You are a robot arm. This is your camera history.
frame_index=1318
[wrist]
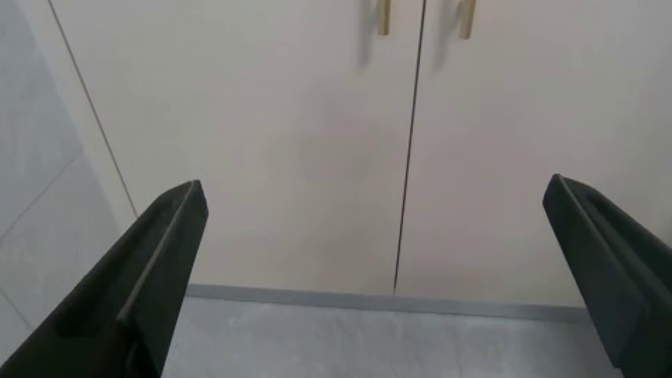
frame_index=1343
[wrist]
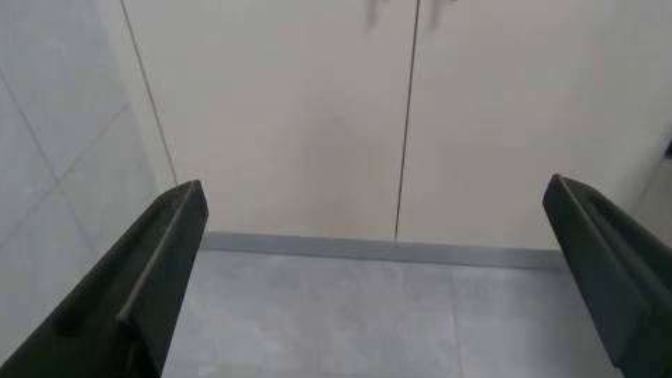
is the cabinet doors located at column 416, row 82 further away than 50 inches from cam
nope

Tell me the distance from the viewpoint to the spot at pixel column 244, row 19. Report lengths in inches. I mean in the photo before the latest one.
19.1 inches

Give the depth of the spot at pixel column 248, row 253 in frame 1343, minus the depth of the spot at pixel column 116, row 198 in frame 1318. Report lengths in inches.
13.5 inches

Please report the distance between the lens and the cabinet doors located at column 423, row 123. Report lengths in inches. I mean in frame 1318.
21.7 inches

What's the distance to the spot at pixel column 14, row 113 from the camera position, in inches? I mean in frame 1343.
18.9 inches

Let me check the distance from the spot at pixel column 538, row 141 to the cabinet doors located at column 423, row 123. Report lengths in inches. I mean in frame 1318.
5.6 inches

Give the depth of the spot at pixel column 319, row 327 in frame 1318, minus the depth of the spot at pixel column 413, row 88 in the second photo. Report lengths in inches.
7.2 inches

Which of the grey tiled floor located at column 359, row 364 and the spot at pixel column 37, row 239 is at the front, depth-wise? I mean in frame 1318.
the spot at pixel column 37, row 239

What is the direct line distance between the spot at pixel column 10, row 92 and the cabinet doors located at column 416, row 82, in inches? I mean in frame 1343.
19.4 inches

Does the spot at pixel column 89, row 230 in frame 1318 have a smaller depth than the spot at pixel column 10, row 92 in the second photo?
nope

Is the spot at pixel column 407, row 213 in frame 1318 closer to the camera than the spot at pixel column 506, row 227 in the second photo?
yep

